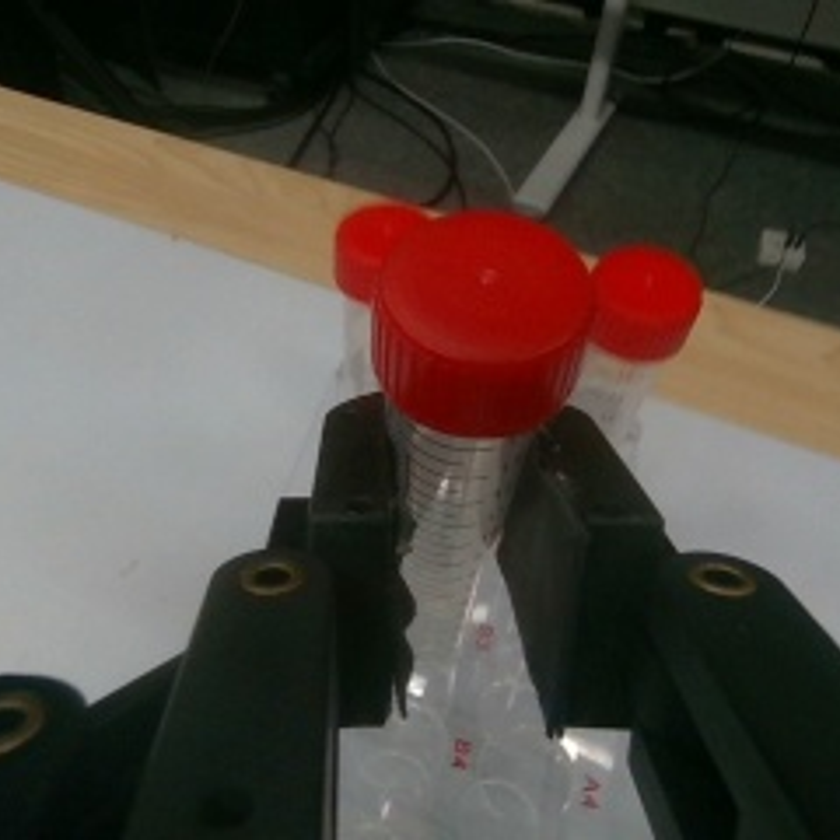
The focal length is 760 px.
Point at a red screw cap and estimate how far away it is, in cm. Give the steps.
Location: (376, 225)
Edge pixels: (341, 282), (394, 204)
Size in the image = sqrt((394 - 341)^2 + (282 - 204)^2) = 94 px
True size: about 1.9 cm
Distance from the camera = focal length * true size / size in the image = 760 * 1.9 / 94 = 15.4 cm
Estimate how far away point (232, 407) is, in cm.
28.4
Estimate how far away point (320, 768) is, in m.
0.051
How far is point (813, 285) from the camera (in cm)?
126.8
